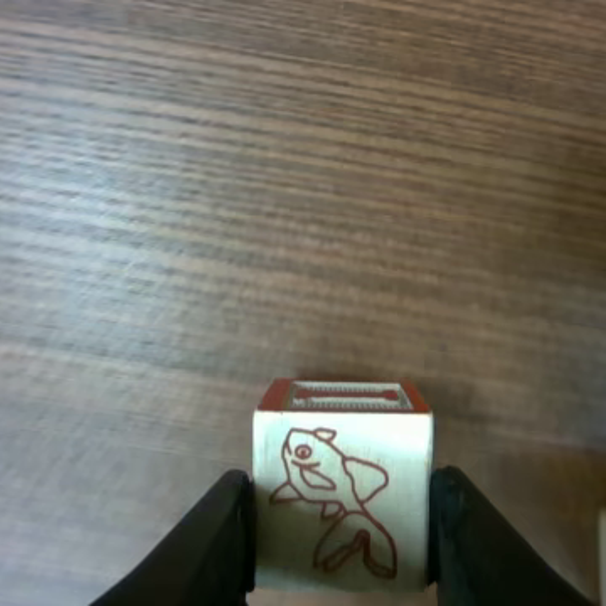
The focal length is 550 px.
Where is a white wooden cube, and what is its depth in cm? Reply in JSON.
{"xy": [340, 431], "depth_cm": 9.1}
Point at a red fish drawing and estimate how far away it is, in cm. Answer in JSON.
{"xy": [337, 480], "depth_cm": 9.1}
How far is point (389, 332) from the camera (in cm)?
12.8
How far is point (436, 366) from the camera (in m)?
0.128
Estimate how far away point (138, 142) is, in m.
0.128
